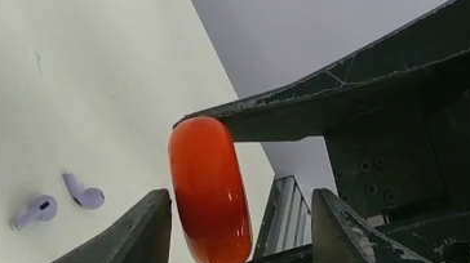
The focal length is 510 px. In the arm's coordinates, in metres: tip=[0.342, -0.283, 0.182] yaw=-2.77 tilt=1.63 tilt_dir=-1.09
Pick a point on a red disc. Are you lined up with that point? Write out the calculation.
Red disc: pixel (208, 185)
Where the gripper would land if lowered vertically: (238, 196)
Gap right in the image ~ -0.012 m
Gap up in the image ~ -0.003 m
Image right, in the arm's axes = (cos(yaw), sin(yaw)) = (cos(-2.77), sin(-2.77)) = (-0.932, -0.363)
Image up, in the arm's axes = (-sin(yaw), cos(yaw)) = (0.363, -0.932)
Move = gap right * image right + gap up * image up = -0.012 * (-0.932, -0.363) + (-0.003) * (0.363, -0.932) = (0.010, 0.007) m
New position = tip + move = (0.342, -0.283) + (0.010, 0.007) = (0.352, -0.276) m
Length of the move = sqrt(0.010**2 + 0.007**2) = 0.012 m
Lined up (within 0.02 m)? 0.012 < 0.02, so yes
